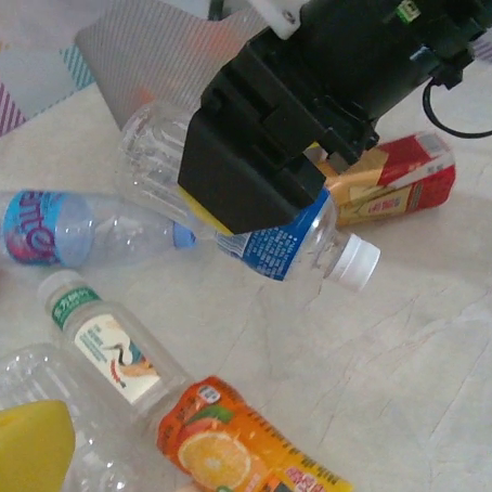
If the robot picked up the white cap at x=353, y=270, it would carry it to the orange-label bottle at x=214, y=436 by moving it to the left in the frame.
the on-screen vertical direction for getting the orange-label bottle at x=214, y=436 to the white cap at x=353, y=270 is up
